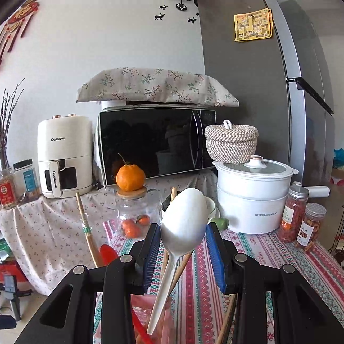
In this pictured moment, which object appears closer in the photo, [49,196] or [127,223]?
[127,223]

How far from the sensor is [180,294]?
0.234m

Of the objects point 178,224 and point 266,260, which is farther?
point 266,260

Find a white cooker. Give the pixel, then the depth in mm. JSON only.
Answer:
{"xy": [251, 195], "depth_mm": 347}

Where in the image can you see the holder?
[165,322]

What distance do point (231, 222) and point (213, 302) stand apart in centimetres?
23.0

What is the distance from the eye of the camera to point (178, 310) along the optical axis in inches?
7.87

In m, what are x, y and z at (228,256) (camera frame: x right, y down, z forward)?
(0.029, 0.044, 0.074)

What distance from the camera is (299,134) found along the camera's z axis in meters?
0.453

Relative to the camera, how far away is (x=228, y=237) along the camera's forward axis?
0.390 m

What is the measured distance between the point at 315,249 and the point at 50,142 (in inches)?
33.72

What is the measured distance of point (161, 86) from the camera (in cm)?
48.7

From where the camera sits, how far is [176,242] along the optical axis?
4.33 inches

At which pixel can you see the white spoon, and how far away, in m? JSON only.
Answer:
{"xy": [183, 219], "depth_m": 0.113}

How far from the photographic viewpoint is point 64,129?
45.4 centimetres

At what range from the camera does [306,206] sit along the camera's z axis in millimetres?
277

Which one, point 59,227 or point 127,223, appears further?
point 59,227

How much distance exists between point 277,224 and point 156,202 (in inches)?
14.23

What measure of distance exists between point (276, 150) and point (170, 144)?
16.75 inches

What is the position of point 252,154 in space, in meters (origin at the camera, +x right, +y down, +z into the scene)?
(0.239, -0.055, 0.442)
